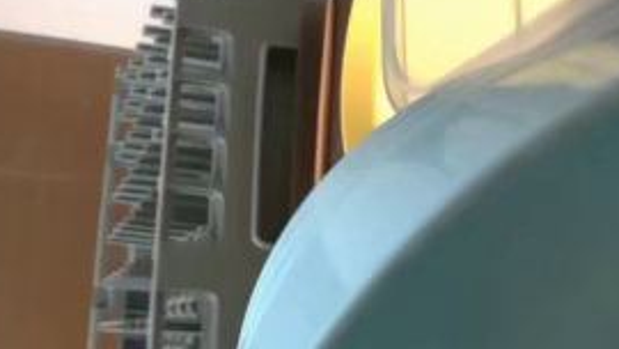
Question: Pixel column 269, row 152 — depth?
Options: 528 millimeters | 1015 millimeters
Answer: 528 millimeters

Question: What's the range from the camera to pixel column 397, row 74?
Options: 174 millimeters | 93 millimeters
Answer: 174 millimeters

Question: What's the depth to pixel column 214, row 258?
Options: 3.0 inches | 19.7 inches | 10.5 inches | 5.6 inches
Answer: 19.7 inches

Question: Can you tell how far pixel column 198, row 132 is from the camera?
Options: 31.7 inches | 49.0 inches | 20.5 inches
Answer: 20.5 inches

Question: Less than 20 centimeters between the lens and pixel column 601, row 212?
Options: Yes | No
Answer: Yes

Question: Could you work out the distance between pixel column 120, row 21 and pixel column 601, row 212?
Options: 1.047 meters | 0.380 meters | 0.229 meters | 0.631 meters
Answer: 1.047 meters

